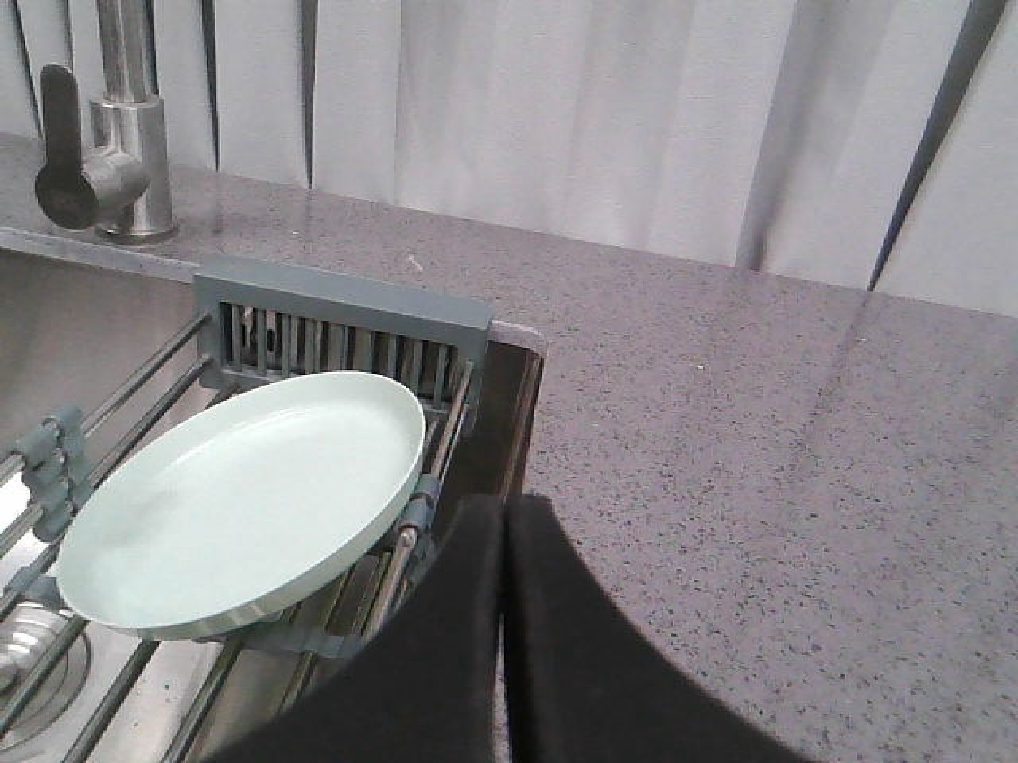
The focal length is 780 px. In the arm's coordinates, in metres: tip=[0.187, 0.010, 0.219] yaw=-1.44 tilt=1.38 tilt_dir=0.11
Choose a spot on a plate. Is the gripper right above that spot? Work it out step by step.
Plate: pixel (245, 509)
Going straight down, the gripper lands: below the image
Offset right in the image ≈ -0.106 m
Offset up in the image ≈ 0.217 m
Image right, in the arm's axes = (cos(yaw), sin(yaw)) = (cos(-1.44), sin(-1.44)) = (0.130, -0.991)
Image up, in the arm's axes = (-sin(yaw), cos(yaw)) = (0.991, 0.130)
Move = offset right × image right + offset up × image up = -0.106 × (0.130, -0.991) + 0.217 × (0.991, 0.130) = (0.201, 0.133) m
Target = tip + move = (0.187, 0.010) + (0.201, 0.133) = (0.388, 0.143) m
Length of the move = √(0.201² + 0.133²) = 0.241 m
Lined up (within 0.02 m)? 0.241 ≥ 0.02, so no
